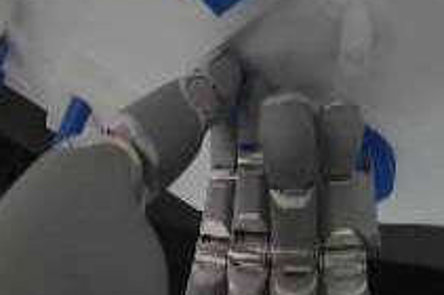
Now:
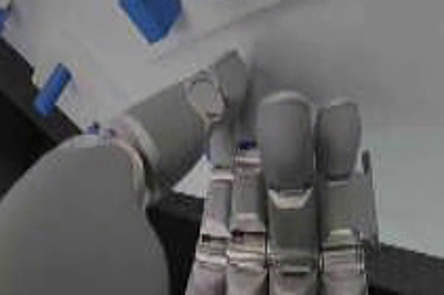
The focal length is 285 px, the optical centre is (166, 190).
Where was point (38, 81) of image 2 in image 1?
[53, 123]
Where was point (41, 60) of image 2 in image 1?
[52, 99]
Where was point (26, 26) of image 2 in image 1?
[28, 63]
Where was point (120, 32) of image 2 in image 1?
[151, 29]
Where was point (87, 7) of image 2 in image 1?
[98, 8]
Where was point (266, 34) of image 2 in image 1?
out of view
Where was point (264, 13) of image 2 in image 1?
out of view
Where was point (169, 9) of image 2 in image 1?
out of view
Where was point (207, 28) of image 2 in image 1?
out of view
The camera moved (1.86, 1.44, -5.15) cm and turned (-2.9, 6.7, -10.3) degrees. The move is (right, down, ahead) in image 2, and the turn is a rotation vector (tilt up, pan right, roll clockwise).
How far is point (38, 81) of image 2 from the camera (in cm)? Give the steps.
Match in image 1: (53, 123)
Lens distortion: too large to triangulate
Depth by eye ≈ 30.4 cm
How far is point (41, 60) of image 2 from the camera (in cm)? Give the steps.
Match in image 1: (52, 99)
Lens distortion: too large to triangulate
Depth by eye ≈ 27.6 cm
